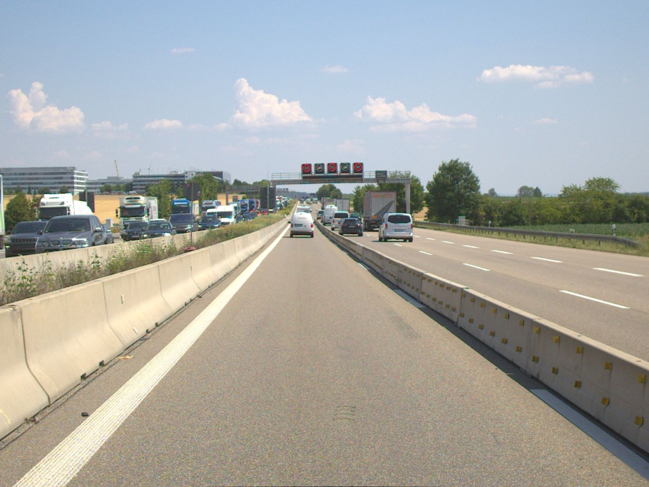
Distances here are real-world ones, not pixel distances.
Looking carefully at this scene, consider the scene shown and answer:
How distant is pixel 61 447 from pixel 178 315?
11210 mm

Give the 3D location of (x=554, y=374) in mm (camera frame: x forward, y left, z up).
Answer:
(12780, -2109, -1198)

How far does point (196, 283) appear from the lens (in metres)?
25.6

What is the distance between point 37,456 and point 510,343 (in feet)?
25.1

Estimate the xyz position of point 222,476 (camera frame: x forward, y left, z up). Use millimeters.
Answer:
(8366, 616, -1390)

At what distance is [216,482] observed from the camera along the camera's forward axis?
8.09 meters

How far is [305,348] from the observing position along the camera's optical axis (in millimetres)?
16337

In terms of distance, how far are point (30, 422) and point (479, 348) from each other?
25.3 feet

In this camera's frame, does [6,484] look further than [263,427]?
No

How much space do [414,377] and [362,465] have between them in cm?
498

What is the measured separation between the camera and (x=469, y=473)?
841 centimetres

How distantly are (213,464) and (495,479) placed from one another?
1.75 meters

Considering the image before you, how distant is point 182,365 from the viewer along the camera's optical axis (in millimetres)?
14430

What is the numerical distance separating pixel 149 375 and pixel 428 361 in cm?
318

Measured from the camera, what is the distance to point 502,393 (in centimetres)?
1228

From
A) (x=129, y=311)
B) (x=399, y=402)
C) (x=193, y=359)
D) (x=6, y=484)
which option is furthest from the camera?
(x=129, y=311)

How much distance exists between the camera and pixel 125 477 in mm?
8204

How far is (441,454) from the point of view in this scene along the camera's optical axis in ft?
29.9

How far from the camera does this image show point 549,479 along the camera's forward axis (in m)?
8.24

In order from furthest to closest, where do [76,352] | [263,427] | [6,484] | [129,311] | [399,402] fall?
1. [129,311]
2. [76,352]
3. [399,402]
4. [263,427]
5. [6,484]

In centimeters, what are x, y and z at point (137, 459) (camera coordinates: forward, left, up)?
(882, 119, -136)

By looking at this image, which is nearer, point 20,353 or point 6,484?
point 6,484

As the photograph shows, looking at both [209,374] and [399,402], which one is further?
[209,374]
